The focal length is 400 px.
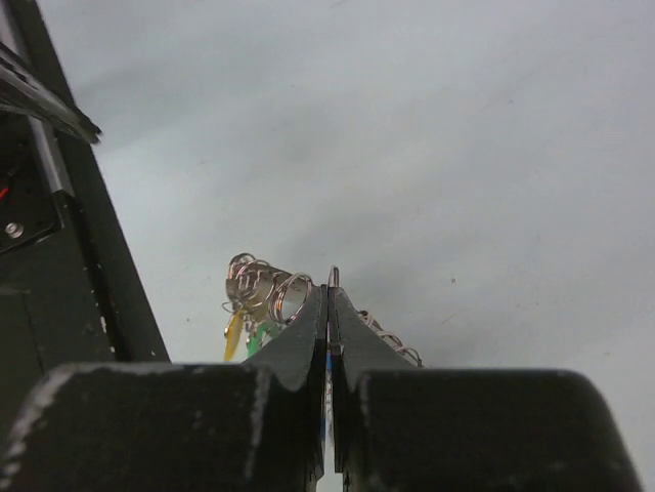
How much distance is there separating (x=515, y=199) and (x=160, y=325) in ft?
1.133

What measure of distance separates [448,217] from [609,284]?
149mm

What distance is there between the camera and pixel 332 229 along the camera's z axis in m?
0.374

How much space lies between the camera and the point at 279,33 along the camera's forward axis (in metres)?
0.448

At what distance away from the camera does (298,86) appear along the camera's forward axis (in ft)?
1.395

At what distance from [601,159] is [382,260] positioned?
0.236 meters

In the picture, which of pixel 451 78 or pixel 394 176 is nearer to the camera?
pixel 394 176

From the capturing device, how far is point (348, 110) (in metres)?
0.413

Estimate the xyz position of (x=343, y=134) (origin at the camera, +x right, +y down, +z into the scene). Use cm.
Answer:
(1.1, -11.5, 40.4)

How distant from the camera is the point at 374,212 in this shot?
0.377 metres

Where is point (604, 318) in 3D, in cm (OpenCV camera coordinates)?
(23.1, 5.9, 33.7)

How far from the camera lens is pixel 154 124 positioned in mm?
419

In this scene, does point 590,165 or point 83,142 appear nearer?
point 590,165

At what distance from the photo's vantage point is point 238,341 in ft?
1.123

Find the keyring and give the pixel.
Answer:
(261,287)

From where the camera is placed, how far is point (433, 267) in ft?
1.177

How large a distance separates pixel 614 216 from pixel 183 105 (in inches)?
17.32

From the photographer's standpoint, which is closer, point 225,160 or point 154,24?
point 225,160
